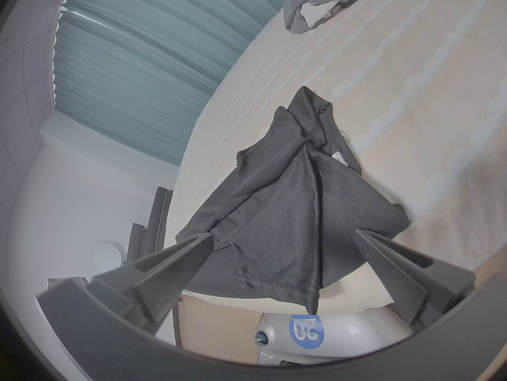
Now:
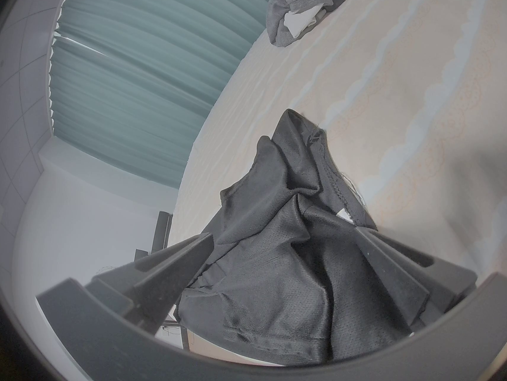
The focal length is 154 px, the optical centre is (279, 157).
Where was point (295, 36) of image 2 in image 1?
[310, 25]
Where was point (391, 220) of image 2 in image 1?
[375, 161]
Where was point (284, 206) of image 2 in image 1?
[297, 155]
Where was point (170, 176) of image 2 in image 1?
[170, 152]
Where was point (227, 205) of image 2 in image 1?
[243, 164]
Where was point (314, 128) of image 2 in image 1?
[323, 101]
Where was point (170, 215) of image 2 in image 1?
[169, 191]
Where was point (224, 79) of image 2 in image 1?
[231, 58]
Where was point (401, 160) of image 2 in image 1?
[384, 123]
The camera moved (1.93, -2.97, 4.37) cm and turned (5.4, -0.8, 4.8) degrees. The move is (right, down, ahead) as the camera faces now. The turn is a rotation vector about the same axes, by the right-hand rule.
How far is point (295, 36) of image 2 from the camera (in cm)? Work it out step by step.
Same point in image 1: (310, 25)
Lens distortion: too large to triangulate
Depth by eye ≈ 28.5 cm
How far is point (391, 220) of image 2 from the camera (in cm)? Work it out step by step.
Same point in image 1: (375, 161)
Lens distortion: too large to triangulate
Depth by eye ≈ 7.6 cm
